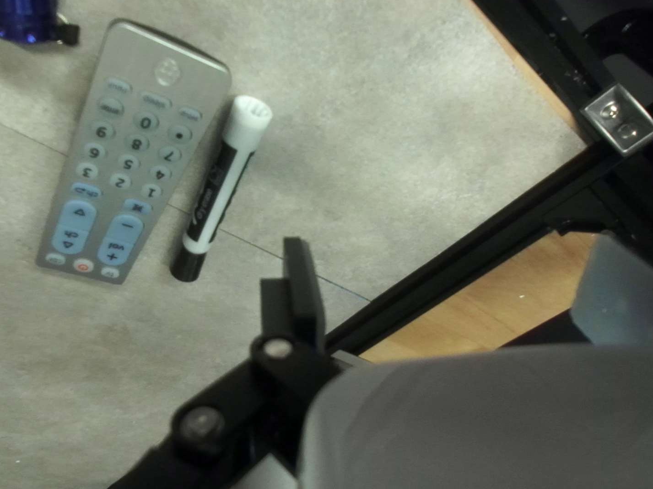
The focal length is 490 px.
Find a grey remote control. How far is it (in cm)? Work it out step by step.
Position in the image: (159, 85)
Edges: (73, 139), (180, 174)
Apparent size = √((180 - 73)² + (174 - 139)²) = 113 px
Real size ≈ 4.7 cm
Distance = focal length · real size / apparent size = 490 · 4.7 / 113 = 20.4 cm
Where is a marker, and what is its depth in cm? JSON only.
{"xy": [250, 114], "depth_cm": 21.6}
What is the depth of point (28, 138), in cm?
23.3
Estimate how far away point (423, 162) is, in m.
0.264
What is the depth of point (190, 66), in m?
0.185
